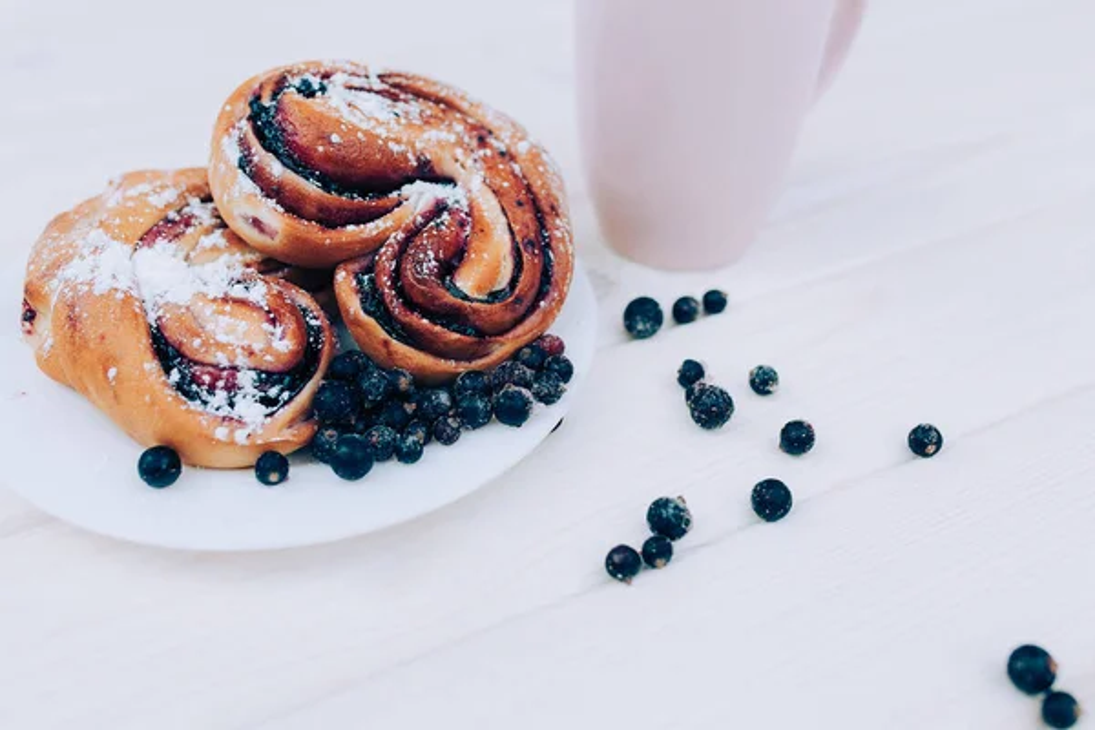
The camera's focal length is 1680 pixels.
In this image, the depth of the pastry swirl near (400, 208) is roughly forty-five centimetres.
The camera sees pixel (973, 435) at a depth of forty-five centimetres.
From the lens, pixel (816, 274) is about fifty-two centimetres away.
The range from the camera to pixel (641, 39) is forty-seven centimetres.
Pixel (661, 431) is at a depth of forty-five centimetres.
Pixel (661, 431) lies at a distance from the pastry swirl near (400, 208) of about nine centimetres.
